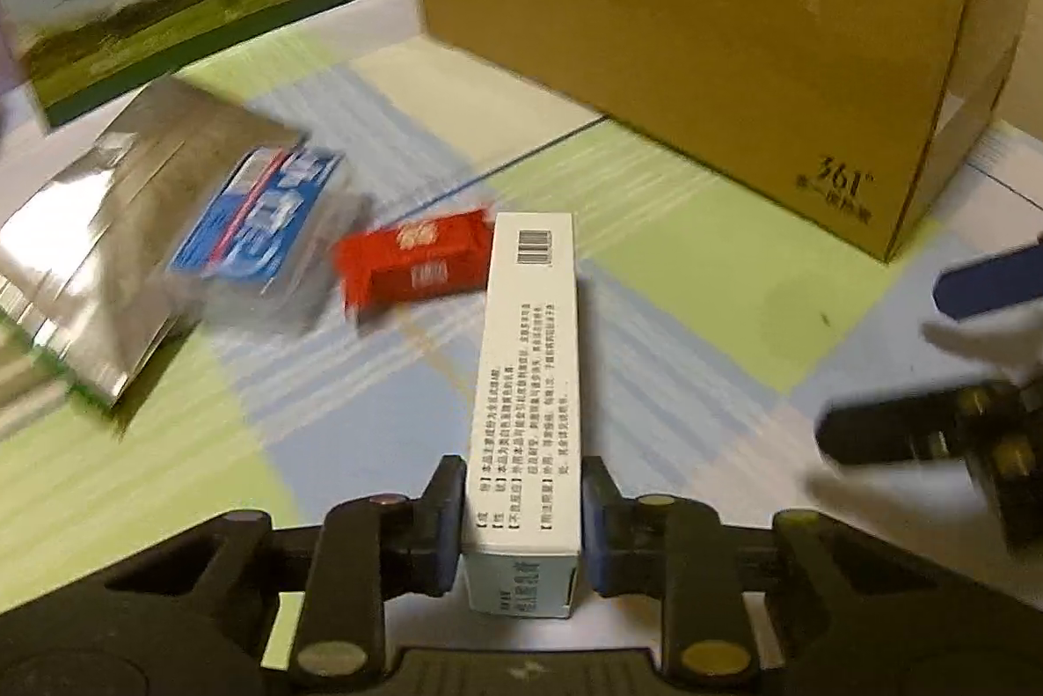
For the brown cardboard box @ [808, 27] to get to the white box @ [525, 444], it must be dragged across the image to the left.
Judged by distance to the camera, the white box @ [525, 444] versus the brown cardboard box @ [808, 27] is closer.
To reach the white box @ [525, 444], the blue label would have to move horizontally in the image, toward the right.
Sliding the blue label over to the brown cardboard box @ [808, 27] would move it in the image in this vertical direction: up.
